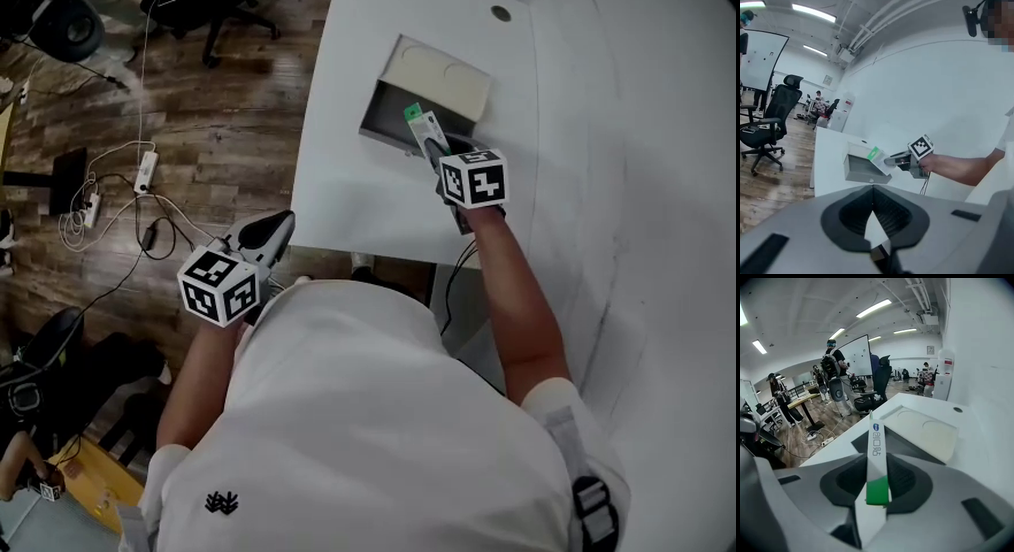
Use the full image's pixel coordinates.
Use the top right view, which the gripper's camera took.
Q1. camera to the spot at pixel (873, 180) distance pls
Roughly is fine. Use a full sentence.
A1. Relative to the camera, the spot at pixel (873, 180) sits at a depth of 40 cm.

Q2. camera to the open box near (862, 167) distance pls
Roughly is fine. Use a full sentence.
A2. Relative to the camera, the open box near (862, 167) sits at a depth of 45 cm.

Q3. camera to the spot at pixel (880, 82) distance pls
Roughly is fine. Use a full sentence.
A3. Relative to the camera, the spot at pixel (880, 82) sits at a depth of 125 cm.

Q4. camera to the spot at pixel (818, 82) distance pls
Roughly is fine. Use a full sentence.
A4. Relative to the camera, the spot at pixel (818, 82) sits at a depth of 409 cm.

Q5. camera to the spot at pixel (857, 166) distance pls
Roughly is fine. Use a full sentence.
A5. Relative to the camera, the spot at pixel (857, 166) sits at a depth of 44 cm.

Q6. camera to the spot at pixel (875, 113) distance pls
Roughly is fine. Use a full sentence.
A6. Relative to the camera, the spot at pixel (875, 113) sits at a depth of 114 cm.

